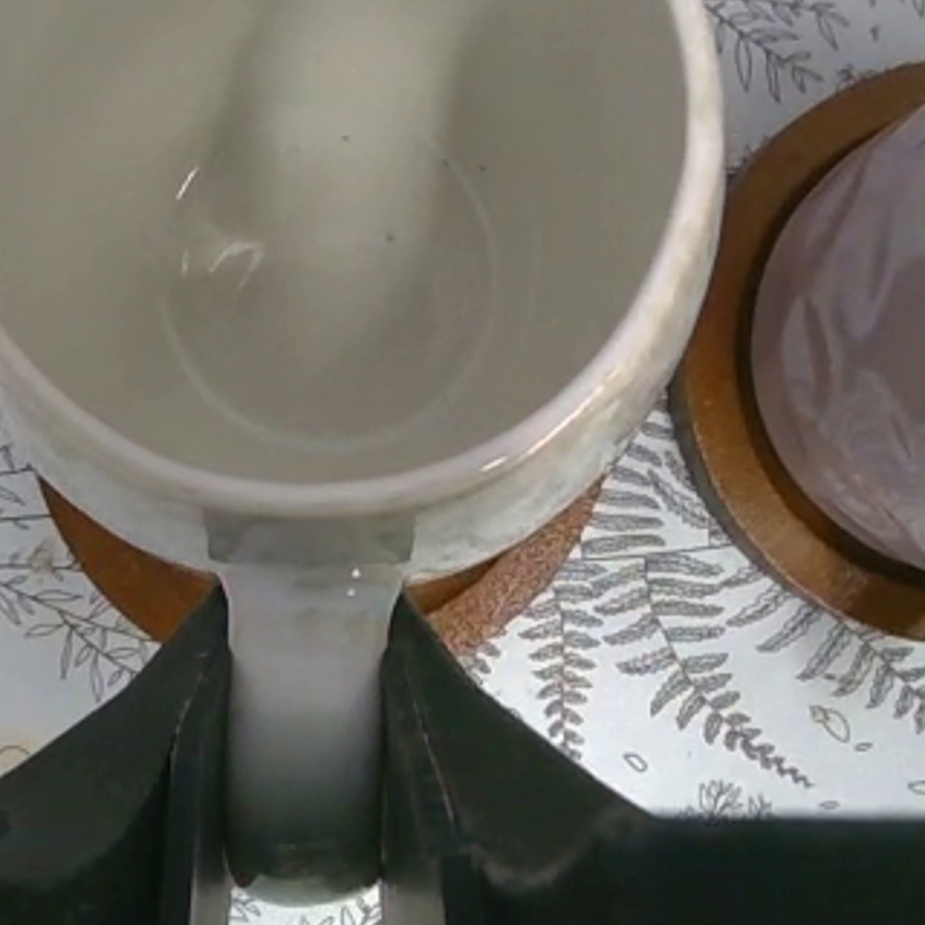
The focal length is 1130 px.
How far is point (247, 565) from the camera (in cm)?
11.8
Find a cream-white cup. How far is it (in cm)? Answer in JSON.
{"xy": [316, 154], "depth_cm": 15.9}
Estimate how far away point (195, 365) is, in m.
0.167
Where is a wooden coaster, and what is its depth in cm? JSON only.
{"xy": [773, 521], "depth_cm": 20.8}
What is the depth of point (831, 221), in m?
0.176
